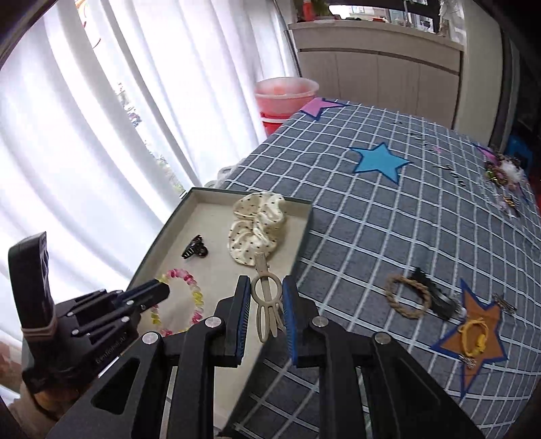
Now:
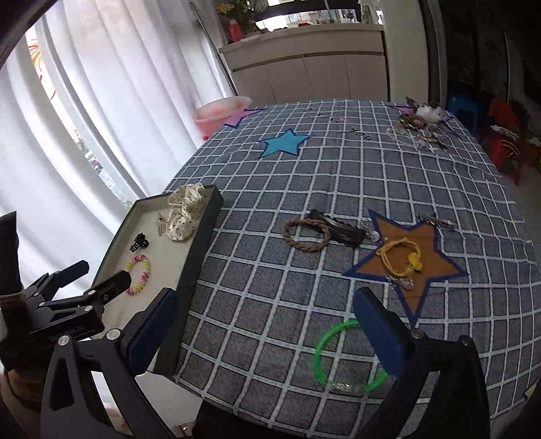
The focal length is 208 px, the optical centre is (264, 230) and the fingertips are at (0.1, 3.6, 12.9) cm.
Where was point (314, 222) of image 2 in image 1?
[420, 286]
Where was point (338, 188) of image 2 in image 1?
[439, 245]
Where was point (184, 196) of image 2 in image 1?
[257, 207]
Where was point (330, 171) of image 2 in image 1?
[431, 218]
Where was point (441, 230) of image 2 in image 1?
[504, 314]
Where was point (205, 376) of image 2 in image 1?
[274, 429]
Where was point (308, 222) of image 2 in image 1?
[413, 284]
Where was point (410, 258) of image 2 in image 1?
[479, 339]
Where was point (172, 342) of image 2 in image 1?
[242, 389]
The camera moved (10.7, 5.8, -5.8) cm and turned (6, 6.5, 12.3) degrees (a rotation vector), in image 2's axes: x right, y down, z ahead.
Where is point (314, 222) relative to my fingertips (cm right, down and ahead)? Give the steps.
Match in image 1: (420, 286)
Lens distortion: too large to triangulate
Depth ≈ 25.8 cm
Right of the camera = (x − centre x) × depth ÷ focal length = (314 − 264) × 25.8 ÷ 208 = 6.2 cm
Down from the camera = (y − centre y) × depth ÷ focal length = (222 − 230) × 25.8 ÷ 208 = -1.0 cm
Offset = (right, down, depth) − fingertips = (6.2, -1.0, 25.8) − (0.1, 3.6, 12.9) = (6.1, -4.6, 12.9) cm
Is that point where the fingertips would close? no
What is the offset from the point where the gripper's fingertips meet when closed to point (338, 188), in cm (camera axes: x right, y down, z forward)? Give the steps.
Match in image 1: (439, 245)
Lens distortion: too large to triangulate
Depth ≈ 29.6 cm
Right of the camera ≈ 11.1 cm
Down from the camera ≈ -6.3 cm
Offset = (right, down, depth) − fingertips = (11.1, -6.3, 29.6) − (0.1, 3.6, 12.9) = (11.0, -9.9, 16.7) cm
Is that point where the fingertips would close? no
